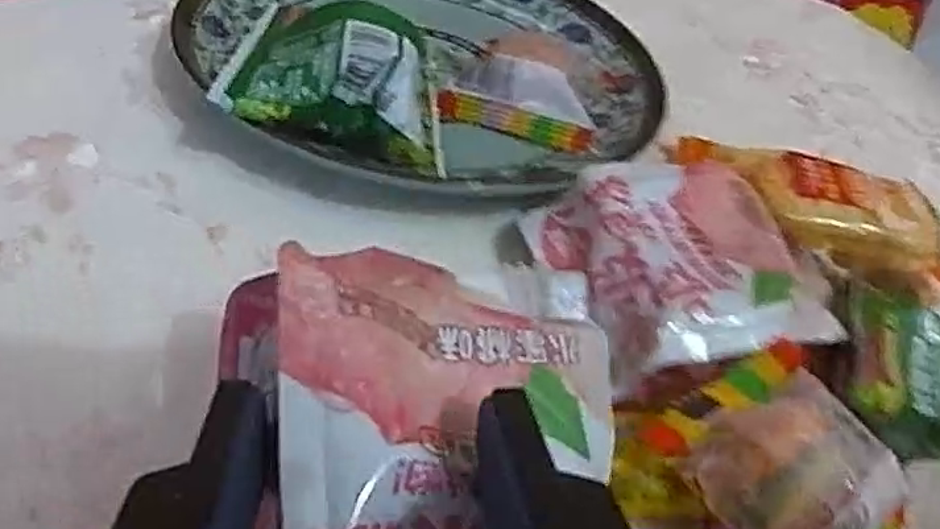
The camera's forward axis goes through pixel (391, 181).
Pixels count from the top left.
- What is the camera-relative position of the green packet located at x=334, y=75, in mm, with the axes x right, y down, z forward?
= -8, -33, 221
